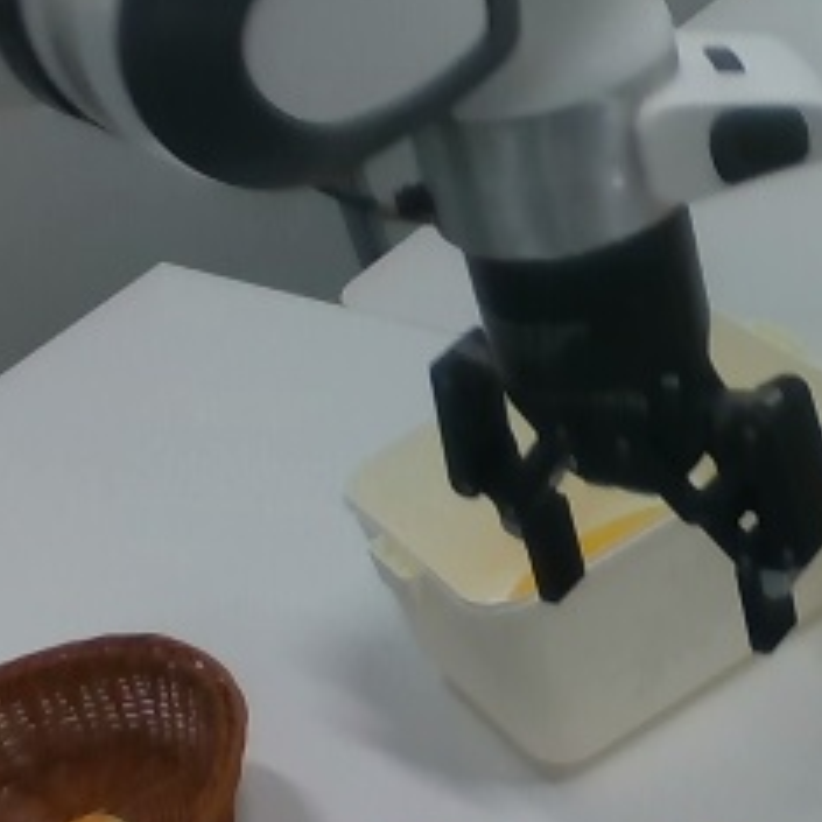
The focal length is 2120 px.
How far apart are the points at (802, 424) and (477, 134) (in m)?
0.15
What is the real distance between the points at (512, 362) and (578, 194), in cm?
7.3
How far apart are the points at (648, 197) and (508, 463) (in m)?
0.16
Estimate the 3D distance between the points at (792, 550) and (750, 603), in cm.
3.7
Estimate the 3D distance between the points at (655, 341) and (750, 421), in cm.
3.9
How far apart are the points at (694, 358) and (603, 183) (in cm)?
7.9
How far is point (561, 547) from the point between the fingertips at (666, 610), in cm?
4.7
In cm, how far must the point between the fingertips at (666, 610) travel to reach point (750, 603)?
5.3
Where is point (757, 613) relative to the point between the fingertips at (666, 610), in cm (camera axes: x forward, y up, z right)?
-4.2, 0.4, 3.1
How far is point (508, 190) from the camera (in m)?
0.63
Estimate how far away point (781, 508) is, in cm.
68.5
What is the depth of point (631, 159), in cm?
63.4
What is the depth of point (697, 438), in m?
0.69
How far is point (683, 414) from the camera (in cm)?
68.8
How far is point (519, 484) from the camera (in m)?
0.75
